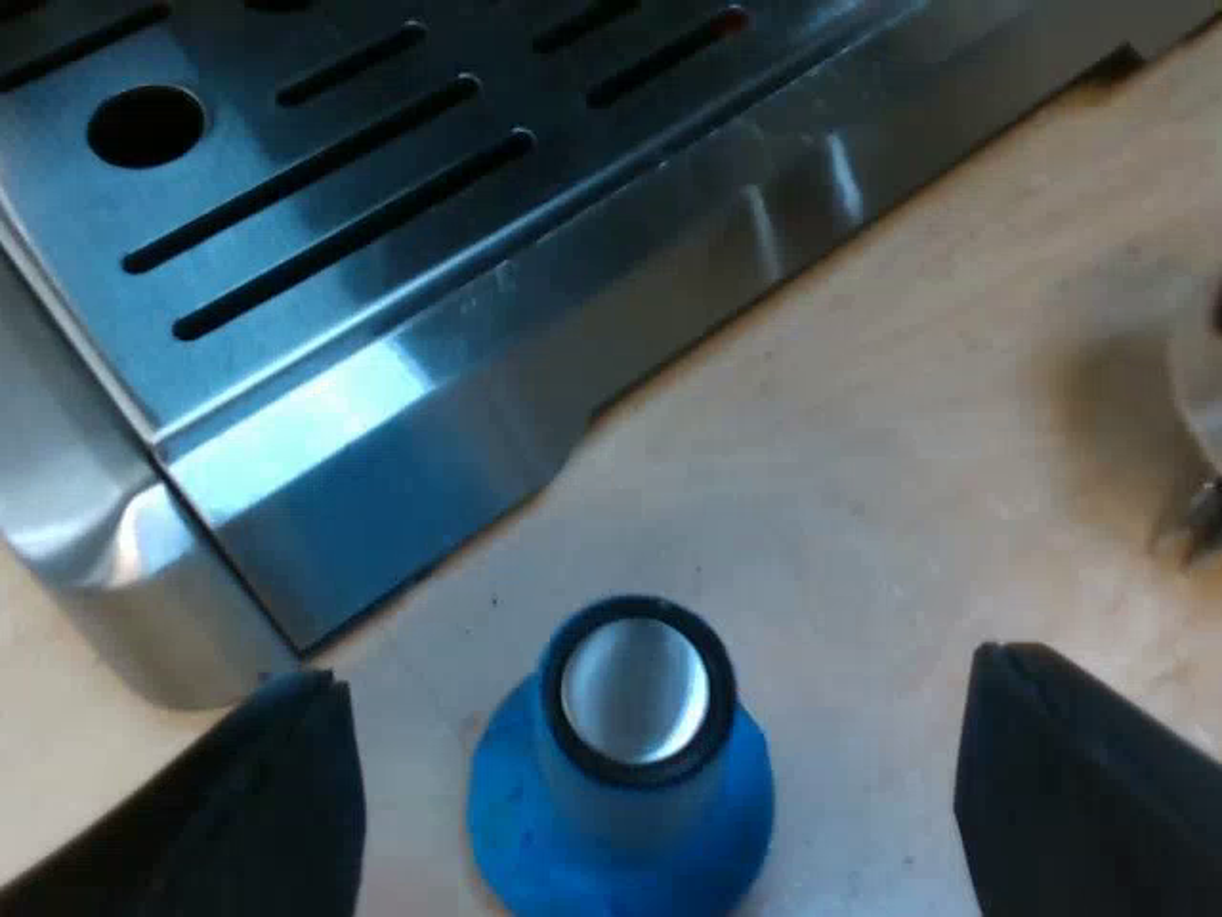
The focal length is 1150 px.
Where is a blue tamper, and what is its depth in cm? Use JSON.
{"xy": [621, 797], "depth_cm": 13.6}
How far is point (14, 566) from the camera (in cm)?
21.6
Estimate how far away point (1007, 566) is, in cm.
22.6
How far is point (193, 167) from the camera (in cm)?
19.0
